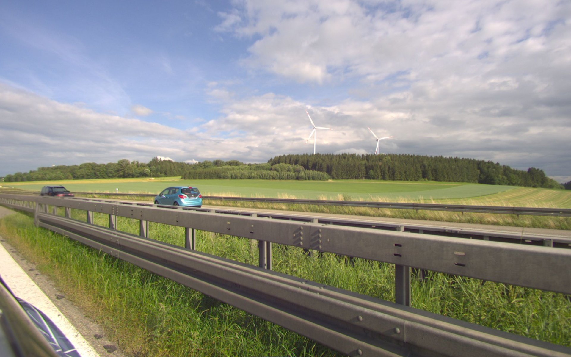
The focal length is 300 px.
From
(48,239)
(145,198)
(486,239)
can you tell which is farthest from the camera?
(145,198)

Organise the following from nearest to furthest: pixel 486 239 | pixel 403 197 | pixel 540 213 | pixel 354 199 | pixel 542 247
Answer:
pixel 542 247, pixel 486 239, pixel 540 213, pixel 403 197, pixel 354 199

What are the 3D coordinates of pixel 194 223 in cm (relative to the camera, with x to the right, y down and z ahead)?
(-392, 203, 1345)

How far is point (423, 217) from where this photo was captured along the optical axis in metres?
14.3

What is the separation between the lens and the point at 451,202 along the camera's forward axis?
1470 cm

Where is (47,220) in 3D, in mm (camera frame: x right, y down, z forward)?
(-5574, 991, 7068)

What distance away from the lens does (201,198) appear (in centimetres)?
1693

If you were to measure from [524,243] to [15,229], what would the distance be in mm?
14123

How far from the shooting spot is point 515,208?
40.2ft

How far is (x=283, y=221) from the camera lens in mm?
13748

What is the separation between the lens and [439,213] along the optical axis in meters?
14.1

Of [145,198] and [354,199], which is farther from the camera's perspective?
[145,198]

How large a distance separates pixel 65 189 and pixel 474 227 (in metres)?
30.0

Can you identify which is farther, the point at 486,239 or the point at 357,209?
the point at 357,209

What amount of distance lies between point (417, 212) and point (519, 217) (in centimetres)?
403

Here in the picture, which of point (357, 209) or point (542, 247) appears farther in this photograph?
point (357, 209)

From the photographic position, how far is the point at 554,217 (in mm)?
11638

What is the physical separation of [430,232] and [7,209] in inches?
651

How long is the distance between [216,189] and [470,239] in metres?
12.6

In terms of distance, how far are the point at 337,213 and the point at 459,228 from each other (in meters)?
7.38

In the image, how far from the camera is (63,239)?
6.30 m

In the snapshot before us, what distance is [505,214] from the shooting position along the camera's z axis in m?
13.0

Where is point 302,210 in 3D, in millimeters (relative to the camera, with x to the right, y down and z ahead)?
(1364, 2060, 19161)
